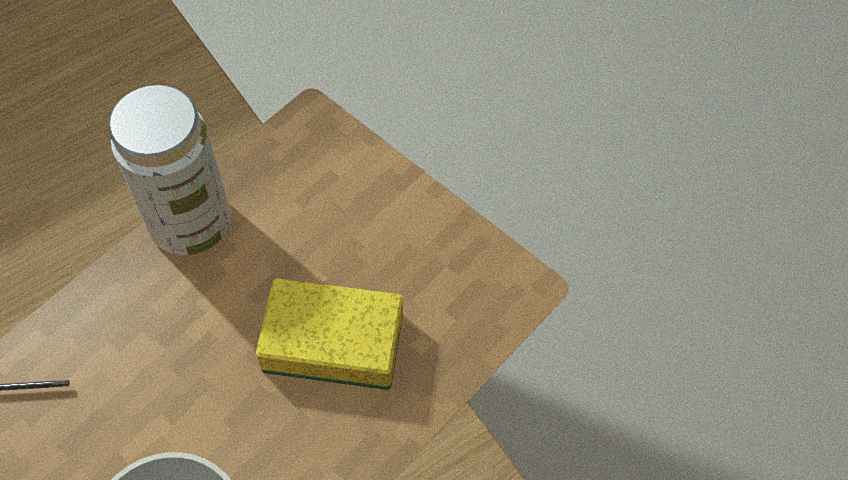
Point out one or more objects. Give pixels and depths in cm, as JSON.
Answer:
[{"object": "jar", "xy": [170, 168], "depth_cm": 67.4}]

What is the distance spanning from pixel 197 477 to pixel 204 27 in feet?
4.598

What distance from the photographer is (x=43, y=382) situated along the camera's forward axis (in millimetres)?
714

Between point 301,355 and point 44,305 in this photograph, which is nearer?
point 301,355

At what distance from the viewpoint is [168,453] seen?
60.4 cm

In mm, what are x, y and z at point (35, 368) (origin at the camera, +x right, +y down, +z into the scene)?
(-274, 91, 729)

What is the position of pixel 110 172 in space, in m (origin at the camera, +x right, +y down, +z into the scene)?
(-0.246, -0.053, 0.810)

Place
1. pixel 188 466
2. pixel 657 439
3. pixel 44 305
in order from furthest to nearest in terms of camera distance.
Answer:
1. pixel 657 439
2. pixel 44 305
3. pixel 188 466

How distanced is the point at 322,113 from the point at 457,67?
1045mm

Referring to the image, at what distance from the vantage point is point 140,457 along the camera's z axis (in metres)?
0.698

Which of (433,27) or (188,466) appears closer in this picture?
(188,466)

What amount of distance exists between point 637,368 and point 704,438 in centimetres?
14.1

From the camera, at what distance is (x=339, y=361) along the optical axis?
69.9cm

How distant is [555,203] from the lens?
1717 mm

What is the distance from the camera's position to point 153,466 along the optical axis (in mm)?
607

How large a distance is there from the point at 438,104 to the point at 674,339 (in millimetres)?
575

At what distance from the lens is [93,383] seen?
2.374ft

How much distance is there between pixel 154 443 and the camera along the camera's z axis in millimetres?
703
